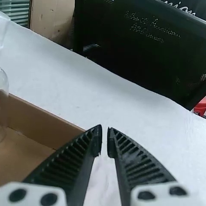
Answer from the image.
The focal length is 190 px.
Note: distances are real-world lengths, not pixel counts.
dist the spot at pixel <124, 104> to the spot at pixel <33, 108>: 18.7 centimetres.
camera distance difference the spot at pixel <144, 119> vs the spot at pixel <33, 108>: 12.9 centimetres.
Euclidean distance the spot at pixel <144, 119> to the spot at pixel <192, 140>: 9.2 centimetres.
the spot at pixel <192, 140> compared to the spot at pixel <151, 177>, nearer: The spot at pixel <151, 177>.
the spot at pixel <86, 167> distance from viewpoint: 10.2 centimetres.
the spot at pixel <124, 104> z distance from camera: 36.2 centimetres.
